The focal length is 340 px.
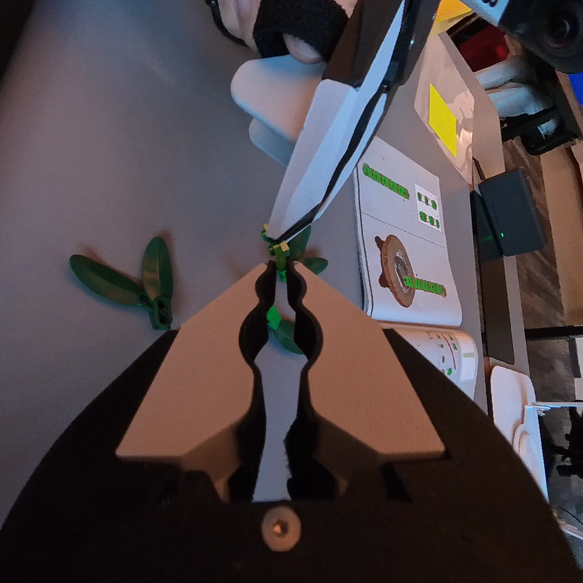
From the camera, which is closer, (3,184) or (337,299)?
(337,299)

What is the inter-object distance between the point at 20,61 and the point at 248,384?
185 mm

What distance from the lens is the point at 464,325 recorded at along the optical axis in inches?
16.23

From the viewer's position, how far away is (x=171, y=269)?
0.579ft

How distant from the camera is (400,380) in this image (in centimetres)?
8.0

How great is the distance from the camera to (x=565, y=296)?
4077mm

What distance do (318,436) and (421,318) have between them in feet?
0.963

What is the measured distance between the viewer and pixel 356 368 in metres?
0.083

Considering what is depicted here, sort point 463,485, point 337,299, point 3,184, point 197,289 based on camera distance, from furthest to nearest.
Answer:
point 197,289, point 3,184, point 337,299, point 463,485

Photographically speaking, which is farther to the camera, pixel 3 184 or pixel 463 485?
pixel 3 184

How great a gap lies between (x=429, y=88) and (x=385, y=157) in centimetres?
20.3

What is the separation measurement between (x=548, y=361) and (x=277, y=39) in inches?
155.77

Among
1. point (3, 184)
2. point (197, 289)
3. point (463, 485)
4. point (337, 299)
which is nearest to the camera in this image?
point (463, 485)

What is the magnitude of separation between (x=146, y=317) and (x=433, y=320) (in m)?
0.288

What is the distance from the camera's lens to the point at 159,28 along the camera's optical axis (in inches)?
8.03

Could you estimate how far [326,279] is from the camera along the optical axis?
263 millimetres

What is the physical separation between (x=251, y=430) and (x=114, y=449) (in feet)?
0.087

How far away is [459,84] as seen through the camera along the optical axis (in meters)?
0.564

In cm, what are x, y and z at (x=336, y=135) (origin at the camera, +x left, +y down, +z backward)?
(-1.8, -6.1, -13.4)

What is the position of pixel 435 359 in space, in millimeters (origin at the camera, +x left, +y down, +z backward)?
(-137, 66, -320)

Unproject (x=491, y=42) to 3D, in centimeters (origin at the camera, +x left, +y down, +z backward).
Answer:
(-162.3, -201.0, -277.7)

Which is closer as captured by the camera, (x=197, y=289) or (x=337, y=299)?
(x=337, y=299)

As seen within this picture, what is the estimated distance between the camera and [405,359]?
8.6 cm
